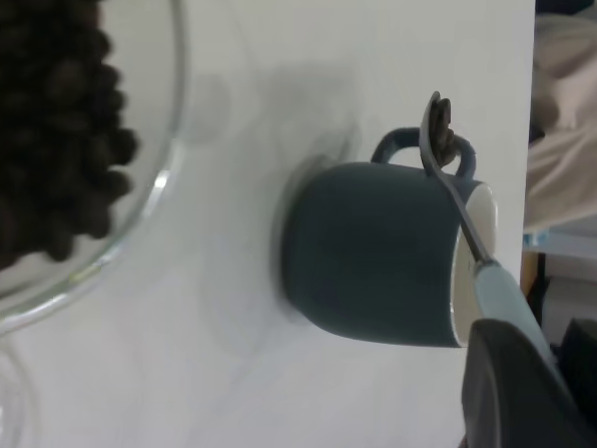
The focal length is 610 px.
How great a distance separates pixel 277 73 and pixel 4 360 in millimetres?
176

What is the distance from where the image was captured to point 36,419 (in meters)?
0.198

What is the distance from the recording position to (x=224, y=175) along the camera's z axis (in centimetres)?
26.8

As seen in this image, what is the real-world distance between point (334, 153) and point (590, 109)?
0.747 meters

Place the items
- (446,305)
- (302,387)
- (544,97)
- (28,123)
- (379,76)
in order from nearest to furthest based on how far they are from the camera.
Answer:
(28,123) < (446,305) < (302,387) < (379,76) < (544,97)

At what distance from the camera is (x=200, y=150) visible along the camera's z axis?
9.96 inches

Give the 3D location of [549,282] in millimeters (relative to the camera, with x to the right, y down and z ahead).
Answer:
(1302, 302, 3205)

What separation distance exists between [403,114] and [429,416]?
0.934 ft

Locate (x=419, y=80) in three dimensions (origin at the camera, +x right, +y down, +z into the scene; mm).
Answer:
(89, -106, 457)

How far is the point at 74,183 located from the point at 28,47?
0.024 m

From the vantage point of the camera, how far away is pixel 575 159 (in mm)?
957

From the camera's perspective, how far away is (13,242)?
9.9 cm

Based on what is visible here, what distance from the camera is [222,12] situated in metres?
0.256

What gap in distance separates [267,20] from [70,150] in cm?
19.8

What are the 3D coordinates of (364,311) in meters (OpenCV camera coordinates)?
(0.030, 0.041, 0.285)

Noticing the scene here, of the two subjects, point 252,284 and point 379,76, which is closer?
point 252,284

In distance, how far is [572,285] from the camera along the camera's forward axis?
10.370ft

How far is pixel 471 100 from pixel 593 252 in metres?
0.908

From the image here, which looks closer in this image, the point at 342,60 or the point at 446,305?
the point at 446,305

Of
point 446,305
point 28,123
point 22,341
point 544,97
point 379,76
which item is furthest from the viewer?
point 544,97

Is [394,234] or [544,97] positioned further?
[544,97]

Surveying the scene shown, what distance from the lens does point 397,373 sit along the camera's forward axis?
47.6 centimetres

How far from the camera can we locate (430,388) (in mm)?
554
